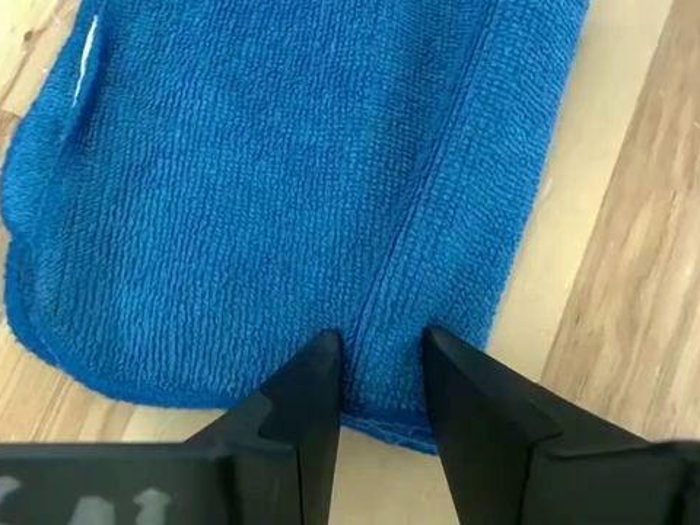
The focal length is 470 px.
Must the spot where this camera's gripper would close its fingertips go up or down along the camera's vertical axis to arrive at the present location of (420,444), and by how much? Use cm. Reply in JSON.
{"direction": "down", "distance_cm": 1.9}

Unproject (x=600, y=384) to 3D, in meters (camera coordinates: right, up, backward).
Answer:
(0.059, -0.029, -0.112)

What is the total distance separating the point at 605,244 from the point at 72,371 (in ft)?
0.424

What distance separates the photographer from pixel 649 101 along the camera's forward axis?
0.124m

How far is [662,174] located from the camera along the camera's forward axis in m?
0.120

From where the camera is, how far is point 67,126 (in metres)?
0.112

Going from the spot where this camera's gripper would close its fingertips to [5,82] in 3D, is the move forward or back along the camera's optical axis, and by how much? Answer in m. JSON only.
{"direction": "forward", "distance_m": 0.022}

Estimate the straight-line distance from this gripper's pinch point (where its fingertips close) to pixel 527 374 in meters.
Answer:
0.036

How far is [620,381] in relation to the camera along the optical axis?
0.368 feet

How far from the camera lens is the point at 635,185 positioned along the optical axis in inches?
4.73

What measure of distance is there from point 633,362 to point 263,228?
9.3cm

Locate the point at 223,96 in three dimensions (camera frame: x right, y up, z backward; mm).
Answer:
(-31, 40, -114)

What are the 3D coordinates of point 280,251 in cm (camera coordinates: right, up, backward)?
(-1.6, 0.3, -10.8)

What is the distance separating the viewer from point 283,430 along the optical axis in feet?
0.198

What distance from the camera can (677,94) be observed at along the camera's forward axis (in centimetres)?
12.4

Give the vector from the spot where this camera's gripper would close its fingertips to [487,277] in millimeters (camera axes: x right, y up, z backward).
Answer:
(25, 17, 1)

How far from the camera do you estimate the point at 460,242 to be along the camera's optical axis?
10.5cm

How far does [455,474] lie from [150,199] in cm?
8.8

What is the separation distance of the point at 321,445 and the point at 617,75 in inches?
4.73

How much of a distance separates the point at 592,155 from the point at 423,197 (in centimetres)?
5.1

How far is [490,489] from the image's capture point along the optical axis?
70 millimetres
